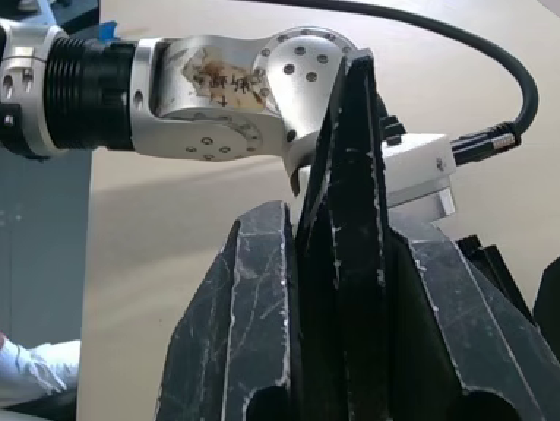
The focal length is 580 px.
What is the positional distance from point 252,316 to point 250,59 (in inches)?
8.84

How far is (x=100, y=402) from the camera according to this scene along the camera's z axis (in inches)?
11.11

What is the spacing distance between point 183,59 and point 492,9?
33.1 centimetres

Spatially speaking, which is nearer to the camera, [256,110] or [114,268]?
[256,110]

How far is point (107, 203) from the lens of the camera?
380 mm

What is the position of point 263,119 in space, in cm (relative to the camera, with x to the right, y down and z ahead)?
(-0.7, -4.4, 27.0)

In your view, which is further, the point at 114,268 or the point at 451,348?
the point at 114,268

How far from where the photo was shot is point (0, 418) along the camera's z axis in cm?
41.7

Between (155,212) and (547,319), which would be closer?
(547,319)

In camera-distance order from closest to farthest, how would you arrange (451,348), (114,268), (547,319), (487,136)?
(451,348), (547,319), (487,136), (114,268)

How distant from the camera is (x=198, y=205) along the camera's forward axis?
0.367m

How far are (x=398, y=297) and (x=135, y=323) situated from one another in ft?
0.836

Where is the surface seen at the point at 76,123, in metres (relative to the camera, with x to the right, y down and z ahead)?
(-0.099, -0.043, 0.279)

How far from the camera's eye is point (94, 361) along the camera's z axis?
0.977ft

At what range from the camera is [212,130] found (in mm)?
279

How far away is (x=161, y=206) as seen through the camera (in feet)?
1.217

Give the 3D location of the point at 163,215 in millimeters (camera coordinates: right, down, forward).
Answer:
(-73, 3, 365)

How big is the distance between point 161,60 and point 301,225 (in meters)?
0.210

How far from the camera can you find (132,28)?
54.8cm

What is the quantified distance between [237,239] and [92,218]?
314 millimetres

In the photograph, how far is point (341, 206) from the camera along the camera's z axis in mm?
77

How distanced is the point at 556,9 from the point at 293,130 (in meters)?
0.340

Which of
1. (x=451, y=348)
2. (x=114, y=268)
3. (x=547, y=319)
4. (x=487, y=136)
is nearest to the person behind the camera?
(x=451, y=348)
